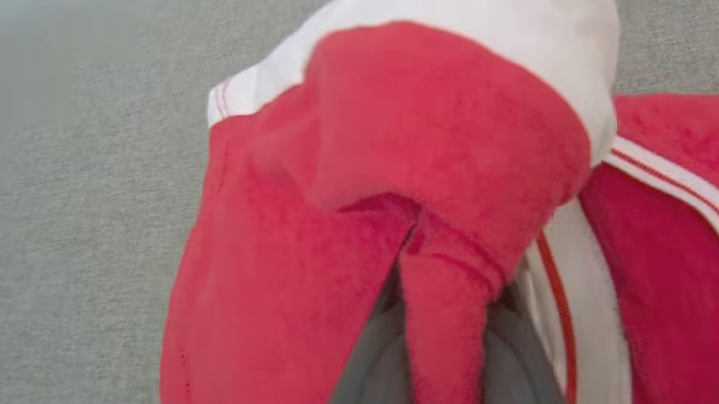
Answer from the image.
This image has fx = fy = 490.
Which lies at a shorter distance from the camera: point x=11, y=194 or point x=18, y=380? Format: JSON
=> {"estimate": "point x=18, y=380"}
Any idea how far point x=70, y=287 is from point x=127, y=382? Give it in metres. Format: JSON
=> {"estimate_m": 0.058}
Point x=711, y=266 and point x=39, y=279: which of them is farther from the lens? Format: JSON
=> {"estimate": "point x=39, y=279"}
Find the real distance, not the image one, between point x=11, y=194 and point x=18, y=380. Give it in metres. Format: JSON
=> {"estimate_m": 0.102}
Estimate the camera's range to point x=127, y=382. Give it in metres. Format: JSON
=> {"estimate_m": 0.211}
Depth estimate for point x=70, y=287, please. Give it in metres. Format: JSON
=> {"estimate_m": 0.242}
